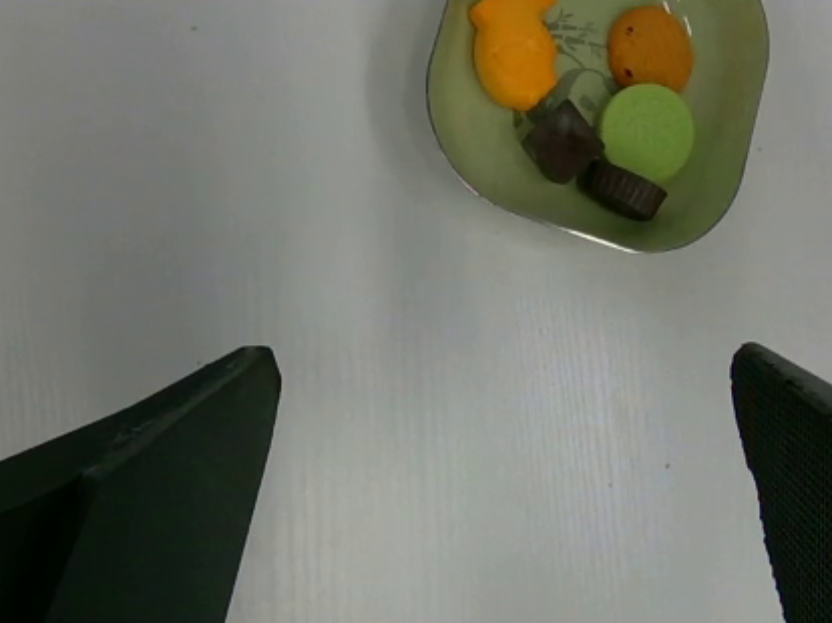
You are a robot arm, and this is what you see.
Is the green round at (646, 123) more than 0.1 m from the gripper's fingertips in a straight line? Write 1 for yes and 0 for no. Answer: 1
If the gripper moves right, does it get farther from the orange round at (650, 47)? Write 1 for yes and 0 for no. Answer: 0
Picture the gripper moving 0.1 m forward the way it points: would its fingertips end up short of the orange round at (650, 47)? Write 1 for yes and 0 for no. Answer: 1
